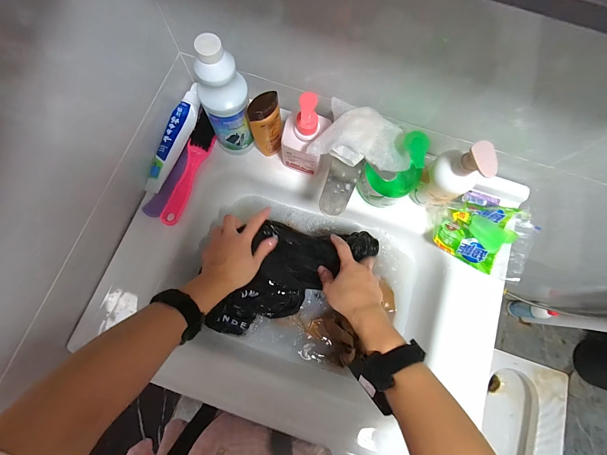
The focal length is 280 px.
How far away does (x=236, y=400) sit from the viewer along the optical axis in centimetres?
44.5

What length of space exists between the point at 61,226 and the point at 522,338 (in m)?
1.621

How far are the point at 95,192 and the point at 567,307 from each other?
1.407 metres

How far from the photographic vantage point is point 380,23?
416 mm

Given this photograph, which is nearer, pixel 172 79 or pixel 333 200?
pixel 333 200

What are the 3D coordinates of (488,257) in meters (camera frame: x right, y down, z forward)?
(0.308, 0.051, 0.474)

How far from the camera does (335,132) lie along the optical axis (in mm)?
365

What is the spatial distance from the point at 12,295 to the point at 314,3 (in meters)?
0.534

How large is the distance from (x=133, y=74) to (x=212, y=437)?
505mm

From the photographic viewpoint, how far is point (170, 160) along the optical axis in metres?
0.466

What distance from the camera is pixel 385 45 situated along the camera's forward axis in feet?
1.418

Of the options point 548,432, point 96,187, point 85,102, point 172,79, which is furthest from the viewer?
point 548,432

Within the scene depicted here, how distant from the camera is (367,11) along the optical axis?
16.05 inches

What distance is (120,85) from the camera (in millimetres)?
362

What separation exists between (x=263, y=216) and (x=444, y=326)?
0.337 meters

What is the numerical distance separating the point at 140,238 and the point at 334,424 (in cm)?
42.6

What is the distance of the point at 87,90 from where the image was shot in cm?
32.3

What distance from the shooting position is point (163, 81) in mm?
433

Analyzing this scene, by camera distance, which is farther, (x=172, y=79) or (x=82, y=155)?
(x=172, y=79)

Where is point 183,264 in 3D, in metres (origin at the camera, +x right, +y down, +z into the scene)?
(-0.206, 0.063, 0.489)

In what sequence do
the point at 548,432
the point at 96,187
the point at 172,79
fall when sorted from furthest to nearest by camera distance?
the point at 548,432, the point at 172,79, the point at 96,187

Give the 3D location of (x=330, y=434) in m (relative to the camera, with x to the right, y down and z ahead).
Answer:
(0.041, 0.318, 0.437)

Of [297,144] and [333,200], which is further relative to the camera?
[297,144]
